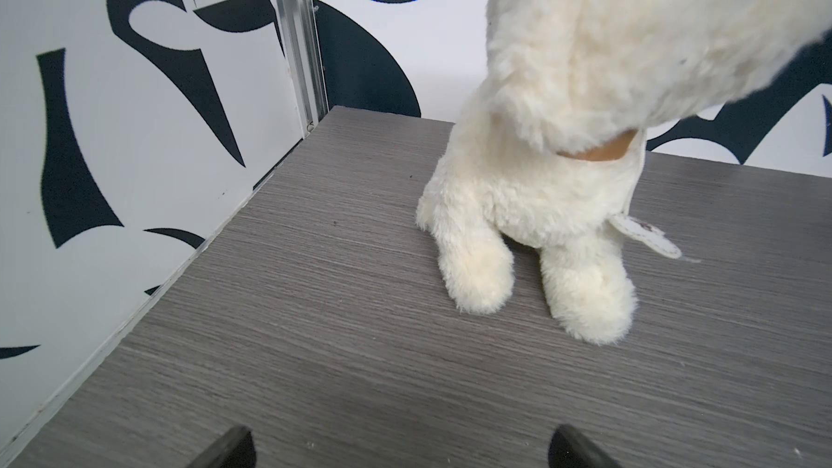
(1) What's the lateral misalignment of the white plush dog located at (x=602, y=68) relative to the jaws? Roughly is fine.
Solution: right: 6 cm
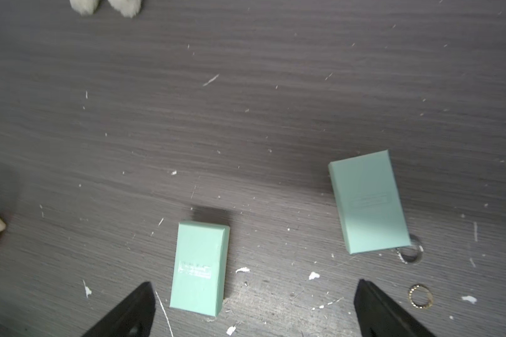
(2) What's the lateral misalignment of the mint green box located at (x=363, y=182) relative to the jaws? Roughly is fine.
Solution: right: 9 cm
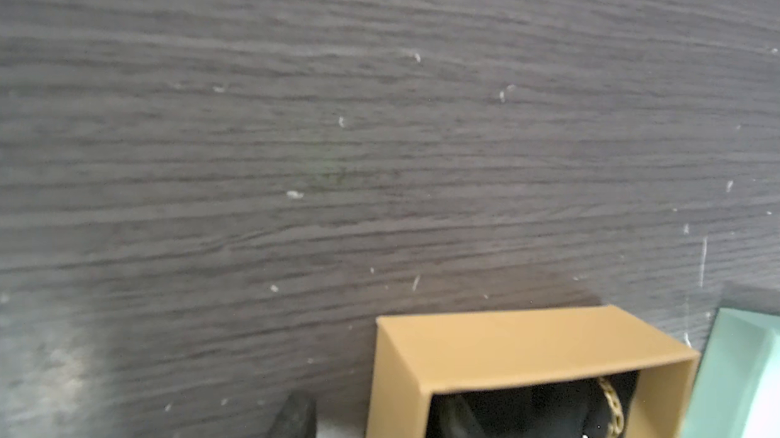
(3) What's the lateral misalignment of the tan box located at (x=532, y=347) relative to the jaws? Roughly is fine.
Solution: right: 4 cm
